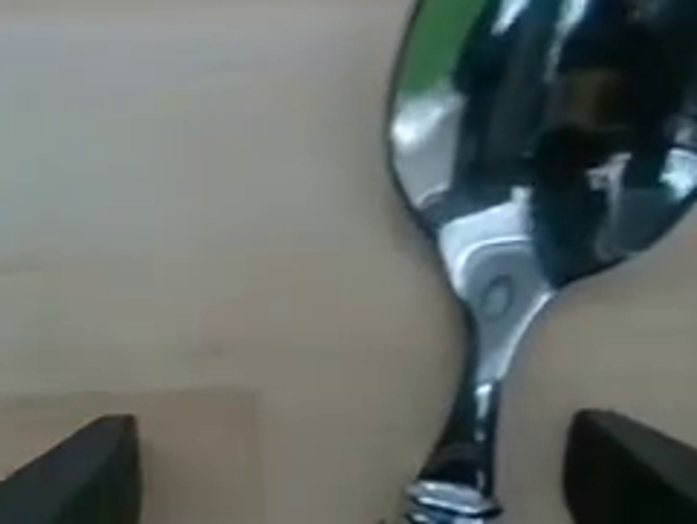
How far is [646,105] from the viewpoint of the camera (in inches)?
3.86

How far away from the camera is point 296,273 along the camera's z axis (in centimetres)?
11.6

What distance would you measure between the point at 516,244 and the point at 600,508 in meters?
0.03

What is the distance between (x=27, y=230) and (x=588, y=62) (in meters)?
0.07

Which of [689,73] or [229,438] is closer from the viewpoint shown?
[689,73]

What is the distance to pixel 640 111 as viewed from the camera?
9.8 cm

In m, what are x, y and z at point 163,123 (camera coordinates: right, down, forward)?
(-0.022, -0.017, 0.113)

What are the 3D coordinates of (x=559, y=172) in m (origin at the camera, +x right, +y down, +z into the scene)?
(0.022, -0.009, 0.101)

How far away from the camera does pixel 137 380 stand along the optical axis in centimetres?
11.7

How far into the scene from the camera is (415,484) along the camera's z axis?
11.2 cm

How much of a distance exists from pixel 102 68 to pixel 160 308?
0.097 ft

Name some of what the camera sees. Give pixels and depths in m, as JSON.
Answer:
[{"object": "blue-handled spoon", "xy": [542, 166], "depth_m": 0.101}]

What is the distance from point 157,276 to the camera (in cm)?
11.5

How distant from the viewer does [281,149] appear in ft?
0.38

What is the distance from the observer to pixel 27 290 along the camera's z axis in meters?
0.12
